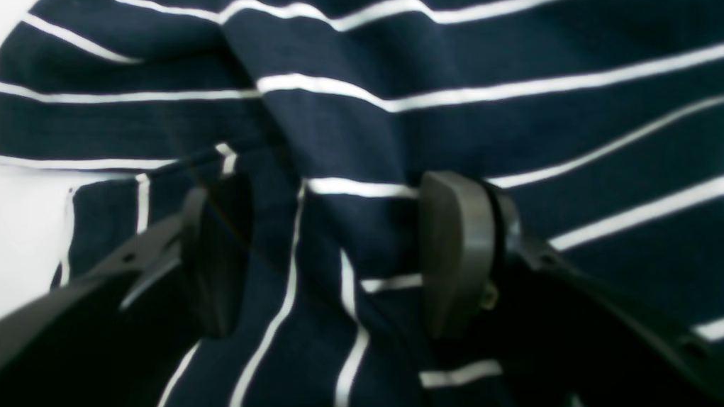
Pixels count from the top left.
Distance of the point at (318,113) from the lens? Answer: about 3.8in
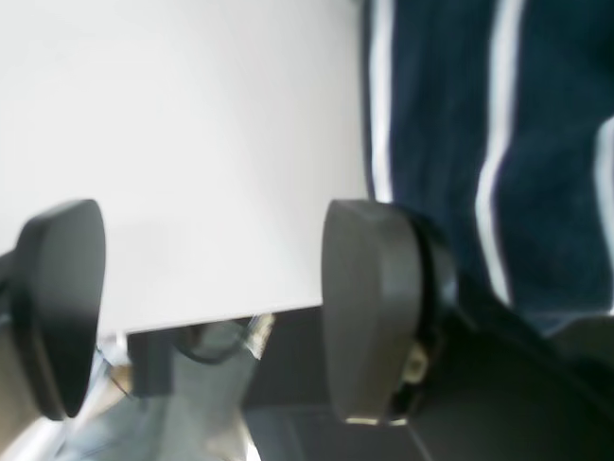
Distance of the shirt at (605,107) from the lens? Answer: about 5.6in
